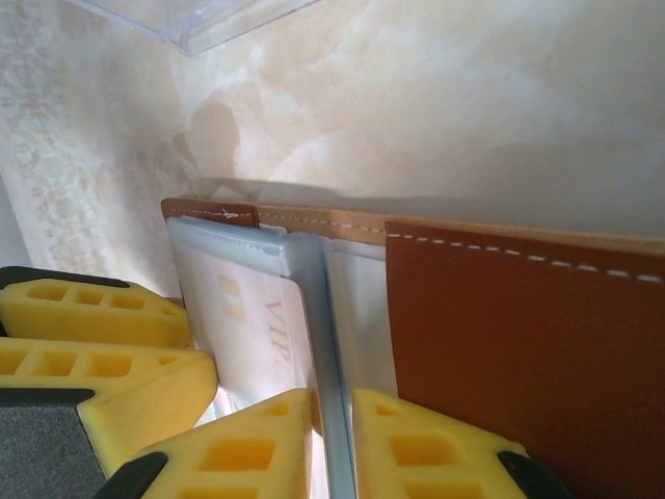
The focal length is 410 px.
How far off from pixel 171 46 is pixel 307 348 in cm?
9.4

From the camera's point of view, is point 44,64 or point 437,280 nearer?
point 437,280

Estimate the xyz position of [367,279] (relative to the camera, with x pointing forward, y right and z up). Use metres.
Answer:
(0.083, 0.007, -0.005)

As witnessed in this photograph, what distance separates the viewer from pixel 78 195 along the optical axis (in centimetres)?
24.6

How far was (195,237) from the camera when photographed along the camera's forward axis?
0.116 metres

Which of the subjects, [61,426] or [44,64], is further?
[44,64]

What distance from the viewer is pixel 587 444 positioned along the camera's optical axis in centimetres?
5.7

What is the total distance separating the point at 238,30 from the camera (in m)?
0.093

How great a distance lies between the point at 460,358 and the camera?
0.225 feet

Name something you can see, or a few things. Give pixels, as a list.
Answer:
- clear stand (208, 21)

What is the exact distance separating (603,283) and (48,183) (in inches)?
13.92

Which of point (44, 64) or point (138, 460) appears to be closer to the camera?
point (138, 460)

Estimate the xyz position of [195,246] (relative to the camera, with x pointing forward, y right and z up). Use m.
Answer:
(0.117, -0.039, 0.002)

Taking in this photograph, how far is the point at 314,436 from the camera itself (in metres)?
0.097

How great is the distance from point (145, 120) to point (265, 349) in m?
0.096

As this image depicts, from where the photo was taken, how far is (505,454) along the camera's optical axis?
0.204 ft

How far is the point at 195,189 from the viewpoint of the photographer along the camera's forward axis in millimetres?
132
